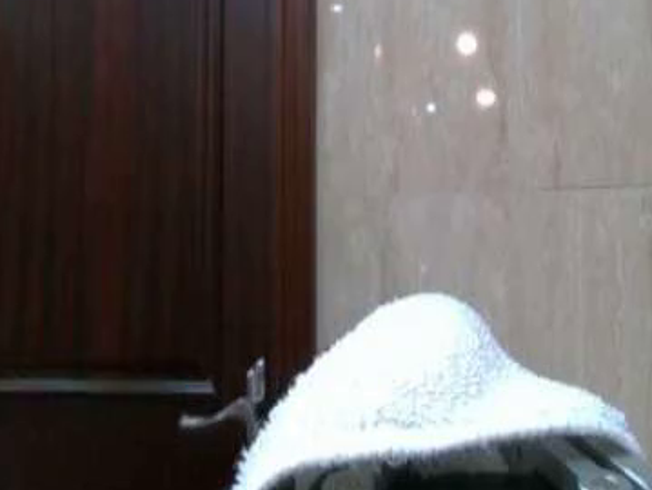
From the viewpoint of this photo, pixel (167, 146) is 97.0cm away.
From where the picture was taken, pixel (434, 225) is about 73.6cm away.
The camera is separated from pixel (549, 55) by 69.4cm.
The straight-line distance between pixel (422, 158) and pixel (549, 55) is 18.6cm.
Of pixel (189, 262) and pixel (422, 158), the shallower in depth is pixel (422, 158).
